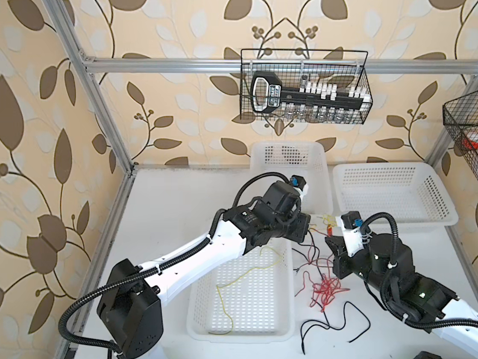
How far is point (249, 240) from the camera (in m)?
0.557
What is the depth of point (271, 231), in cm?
59.9
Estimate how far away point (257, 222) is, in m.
0.577
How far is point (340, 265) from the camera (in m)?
0.662
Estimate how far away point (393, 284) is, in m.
0.559
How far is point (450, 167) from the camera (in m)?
1.143
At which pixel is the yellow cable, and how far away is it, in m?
(272, 265), 0.949 m
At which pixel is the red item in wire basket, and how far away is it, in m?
(476, 145), 0.825 m
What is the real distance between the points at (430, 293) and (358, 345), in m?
0.359
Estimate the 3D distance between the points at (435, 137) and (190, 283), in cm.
106.4
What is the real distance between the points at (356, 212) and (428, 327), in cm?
23.5
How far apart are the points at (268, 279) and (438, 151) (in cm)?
79.8
